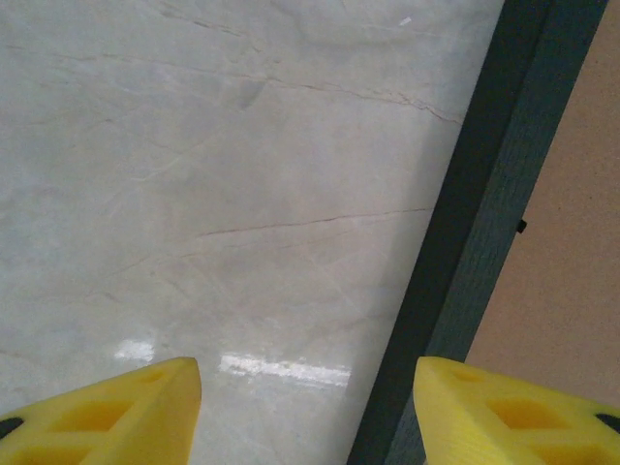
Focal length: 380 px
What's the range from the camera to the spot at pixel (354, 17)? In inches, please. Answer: 5.0 in.
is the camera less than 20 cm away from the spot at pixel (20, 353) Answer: Yep.
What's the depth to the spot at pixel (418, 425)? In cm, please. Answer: 14.5 cm.
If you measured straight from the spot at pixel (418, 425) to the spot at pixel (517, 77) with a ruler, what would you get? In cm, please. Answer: 12.8 cm.
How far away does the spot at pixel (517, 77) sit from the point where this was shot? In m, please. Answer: 0.120 m.
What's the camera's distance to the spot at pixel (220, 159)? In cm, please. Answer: 13.2 cm.
